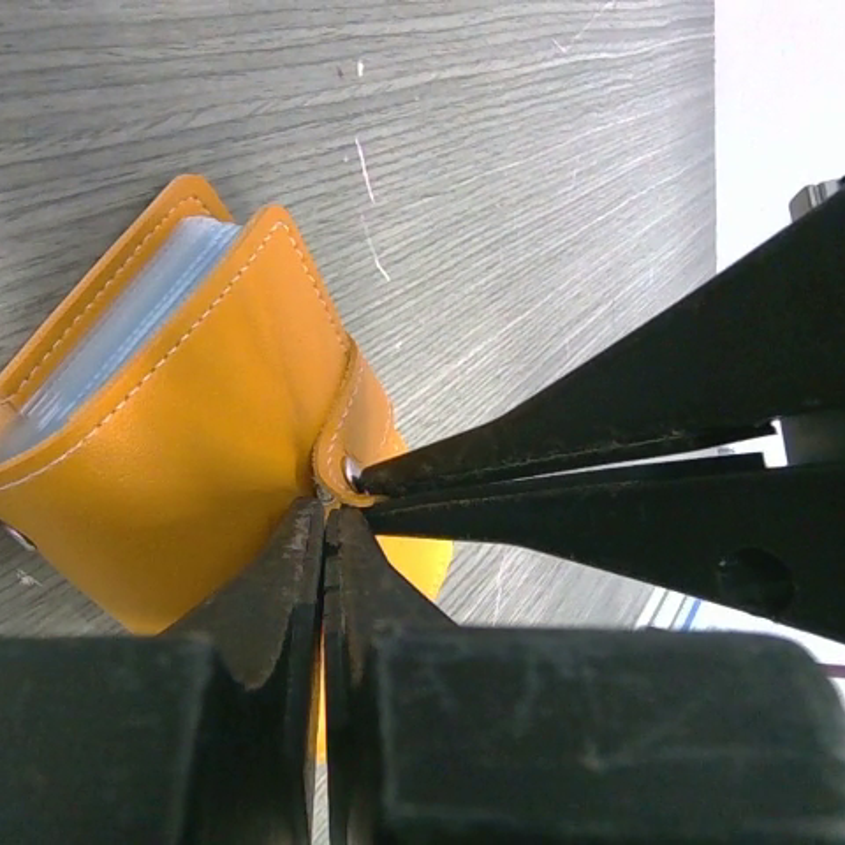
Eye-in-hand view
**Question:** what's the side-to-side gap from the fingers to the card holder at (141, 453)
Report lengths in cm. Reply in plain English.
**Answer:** 2.6 cm to the left, more or less.

